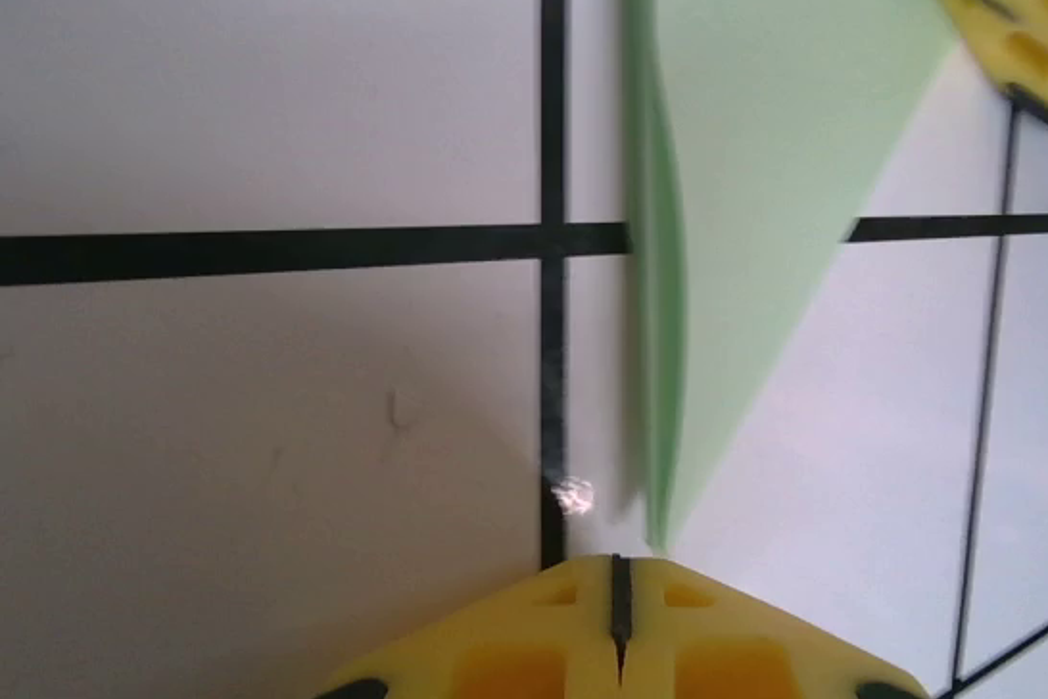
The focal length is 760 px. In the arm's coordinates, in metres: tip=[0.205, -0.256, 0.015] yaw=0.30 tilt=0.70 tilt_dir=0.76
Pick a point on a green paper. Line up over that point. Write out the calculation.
Green paper: at (787, 37)
Spot straight below the gripper: (591, 575)
Offset right in the image: about 0.032 m
Offset up in the image: about 0.070 m
Image right, in the arm's axes = (cos(yaw), sin(yaw)) = (cos(0.30), sin(0.30)) = (0.955, 0.296)
Image up, in the arm's axes = (-sin(yaw), cos(yaw)) = (-0.296, 0.955)
Move = offset right * image right + offset up * image up = 0.032 * (0.955, 0.296) + 0.070 * (-0.296, 0.955) = (0.010, 0.076) m
New position = tip + move = (0.205, -0.256) + (0.010, 0.076) = (0.215, -0.180) m
Distance to move = sqrt(0.010^2 + 0.076^2) = 0.077 m
Lined up before the move (within 0.02 m)? 0.077 >= 0.02, so no
